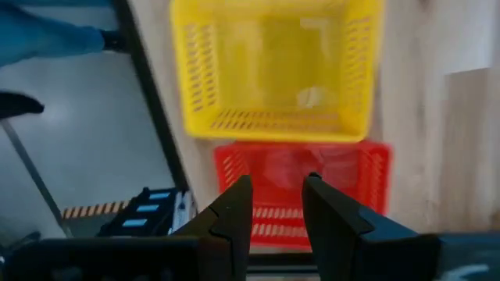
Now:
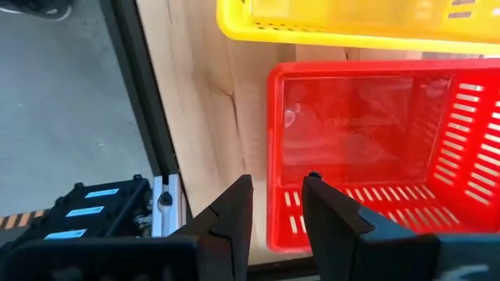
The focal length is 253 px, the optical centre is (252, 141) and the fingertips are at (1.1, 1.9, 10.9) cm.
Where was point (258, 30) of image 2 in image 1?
[212, 131]
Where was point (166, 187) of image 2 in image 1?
[182, 199]
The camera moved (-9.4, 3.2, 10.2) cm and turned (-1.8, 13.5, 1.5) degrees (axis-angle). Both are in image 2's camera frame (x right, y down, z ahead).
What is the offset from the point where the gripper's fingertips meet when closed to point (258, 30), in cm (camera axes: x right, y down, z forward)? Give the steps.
Same point in image 1: (212, 131)
Lens distortion: small
With the camera's turn undone = (212, 131) rotated by (1.8, -13.5, -1.5) degrees = (147, 124)
Disparity in x = 147 − 258 = -111 px
Pixels from centre = 147 − 252 = -105 px
Depth = (focal length × move right − pixels from centre × move ahead) ÷ disparity = (253 × (-9.4) − (-105) × 10.2) ÷ (-111) = (-2378.2 − (-1071)) ÷ (-111) = -1307.2 ÷ (-111) = 11.8 cm
Right of the camera = (x − centre x) × depth ÷ focal length = (258 − 252) × 11.8 ÷ 253 = 0.3 cm
Down from the camera = (y − centre y) × depth ÷ focal length = (30 − 141) × 11.8 ÷ 253 = -5.2 cm
From the fingertips = (right, down, depth) − fingertips = (0.3, -5.2, 11.8) − (1.1, 1.9, 10.9) = (-0.8, -7.1, 0.9) cm
If I closed now, would that point be between the fingertips? no
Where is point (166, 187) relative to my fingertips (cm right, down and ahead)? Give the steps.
Same point in image 1: (182, 199)
Lens distortion: small
With the camera's turn undone = (182, 199) rotated by (1.8, -13.5, -1.5) degrees = (114, 199)
Disparity in x = 114 − 166 = -52 px
Pixels from centre = 114 − 252 = -138 px
Depth = (focal length × move right − pixels from centre × move ahead) ÷ disparity = (253 × (-9.4) − (-138) × 10.2) ÷ (-52) = (-2378.2 − (-1407.6)) ÷ (-52) = -970.6 ÷ (-52) = 18.7 cm
Right of the camera = (x − centre x) × depth ÷ focal length = (166 − 252) × 18.7 ÷ 253 = -6.4 cm
Down from the camera = (y − centre y) × depth ÷ focal length = (187 − 141) × 18.7 ÷ 253 = 3.4 cm
From the fingertips = (right, down, depth) − fingertips = (-6.4, 3.4, 18.7) − (1.1, 1.9, 10.9) = (-7.5, 1.5, 7.8) cm
If I closed now, would that point be between the fingertips? no
